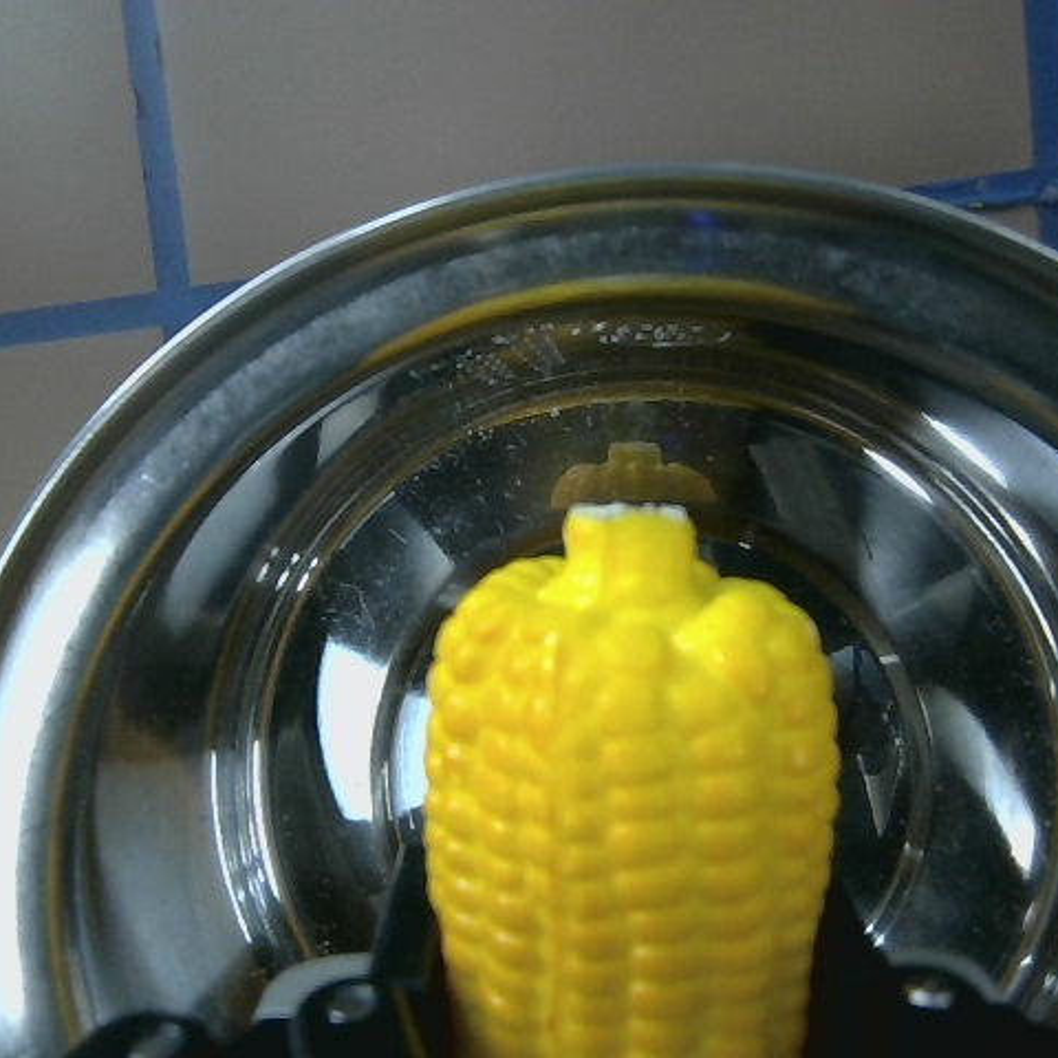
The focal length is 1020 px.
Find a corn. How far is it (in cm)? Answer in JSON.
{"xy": [631, 761], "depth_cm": 11.3}
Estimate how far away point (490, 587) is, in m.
0.129
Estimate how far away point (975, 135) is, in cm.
26.8
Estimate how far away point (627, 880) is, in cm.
11.5
